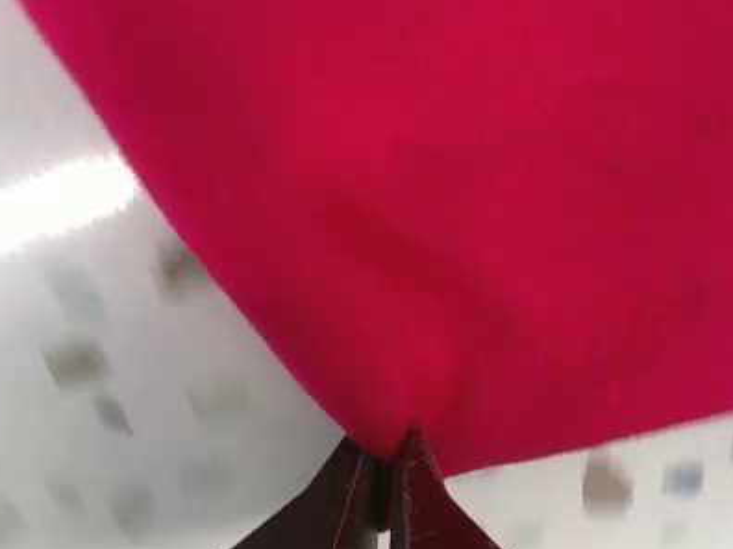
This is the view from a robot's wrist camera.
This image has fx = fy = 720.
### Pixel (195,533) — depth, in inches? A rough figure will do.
Measured from the camera, pixel (195,533) is 6 in away.

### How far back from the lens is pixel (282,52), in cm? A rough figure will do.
Pixel (282,52) sits 11 cm from the camera.

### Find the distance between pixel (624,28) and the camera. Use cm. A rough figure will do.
From the viewpoint of this photo, pixel (624,28) is 11 cm away.

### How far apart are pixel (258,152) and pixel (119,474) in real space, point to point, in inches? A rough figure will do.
The distance from pixel (258,152) to pixel (119,474) is 3 in.

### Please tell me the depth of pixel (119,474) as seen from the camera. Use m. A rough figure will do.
From the viewpoint of this photo, pixel (119,474) is 0.14 m away.

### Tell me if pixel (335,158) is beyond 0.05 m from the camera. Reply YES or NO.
YES

